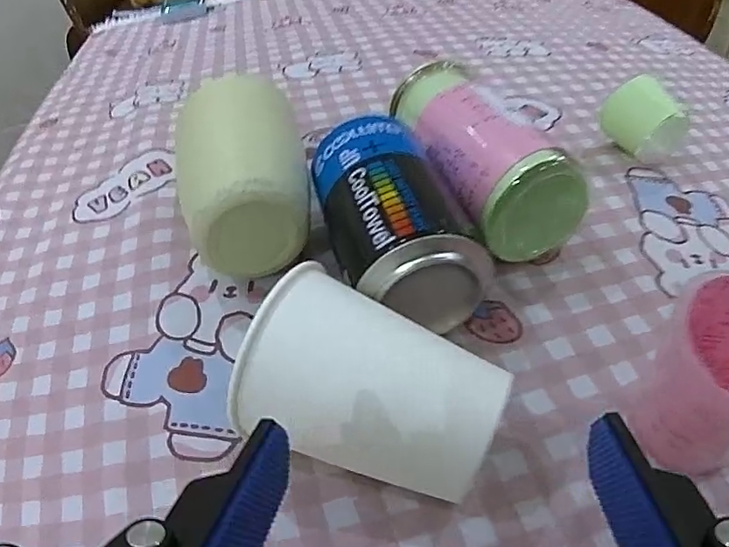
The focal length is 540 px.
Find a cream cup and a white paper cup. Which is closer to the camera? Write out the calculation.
Cream cup: at (244, 187), depth ≈ 23.7 cm
White paper cup: at (362, 386), depth ≈ 17.2 cm
Compare the depths: 17.2 < 23.7
Answer: white paper cup
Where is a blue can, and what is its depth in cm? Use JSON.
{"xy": [398, 222], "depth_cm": 22.1}
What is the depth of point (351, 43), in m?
0.53
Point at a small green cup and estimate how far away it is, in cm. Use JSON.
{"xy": [641, 129], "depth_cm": 35.7}
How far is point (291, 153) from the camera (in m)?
0.27
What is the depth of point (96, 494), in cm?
18.7
